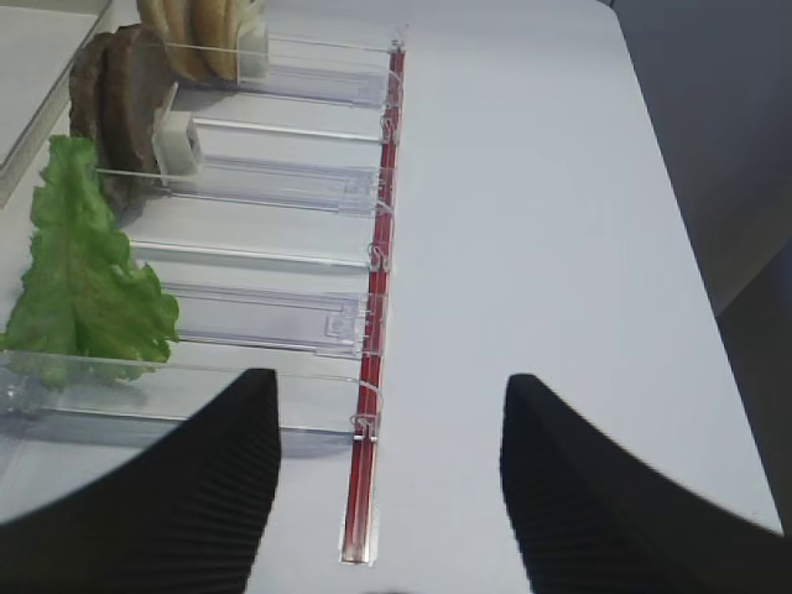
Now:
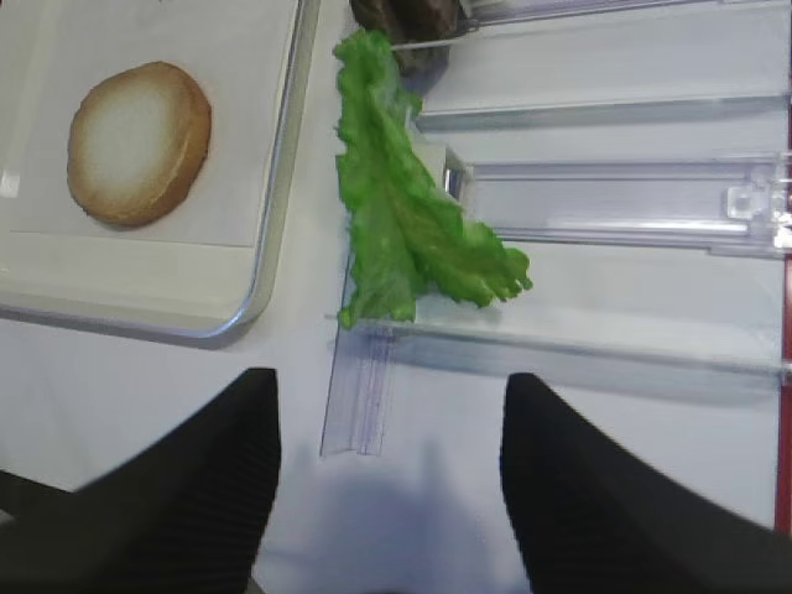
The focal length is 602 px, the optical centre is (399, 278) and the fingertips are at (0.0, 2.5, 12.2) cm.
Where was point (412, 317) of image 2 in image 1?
[60, 389]
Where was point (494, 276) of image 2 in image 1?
[148, 342]
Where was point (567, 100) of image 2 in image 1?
[228, 250]
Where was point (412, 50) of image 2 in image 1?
[114, 178]
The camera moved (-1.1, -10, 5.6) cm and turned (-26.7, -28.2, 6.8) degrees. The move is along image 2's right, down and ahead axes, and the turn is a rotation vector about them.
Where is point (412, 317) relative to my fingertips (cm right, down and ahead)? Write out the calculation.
In image 1: (60, 389)
Lens distortion: small
Corrected for the turn = (60, 389) rotated by (26.7, 28.2, -6.8) degrees = (385, 120)
Shift in y = 120 - 317 = -197 px
Pixels from centre = 120 - 278 = -158 px
Depth = (focal length · move down - pixels from centre · move ahead) / shift = (602 · (-10) - (-158) · 5.6) / (-197) = (-6020 - (-884.8)) / (-197) = -5135.2 / (-197) = 26.1 cm
Right of the camera = (x - centre x) · depth / focal length = (412 - 399) · 26.1 / 602 = 0.6 cm
Down from the camera = (y - centre y) · depth / focal length = (317 - 278) · 26.1 / 602 = 1.7 cm
Offset = (right, down, depth) - fingertips = (0.6, 1.7, 26.1) - (0.0, 2.5, 12.2) = (0.6, -0.8, 13.9) cm
Between the fingers? no
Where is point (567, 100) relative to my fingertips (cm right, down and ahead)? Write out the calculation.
In image 1: (228, 250)
Lens distortion: small
Corrected for the turn = (228, 250) rotated by (26.7, 28.2, -6.8) degrees = (512, -57)
Shift in y = -57 - 100 = -157 px
Pixels from centre = -57 - 278 = -335 px
Depth = (focal length · move down - pixels from centre · move ahead) / shift = (602 · (-10) - (-335) · 5.6) / (-157) = (-6020 - (-1876)) / (-157) = -4144 / (-157) = 26.4 cm
Right of the camera = (x - centre x) · depth / focal length = (567 - 399) · 26.4 / 602 = 7.4 cm
Down from the camera = (y - centre y) · depth / focal length = (100 - 278) · 26.4 / 602 = -7.8 cm
Offset = (right, down, depth) - fingertips = (7.4, -7.8, 26.4) - (0.0, 2.5, 12.2) = (7.4, -10.3, 14.2) cm
Between the fingers? no
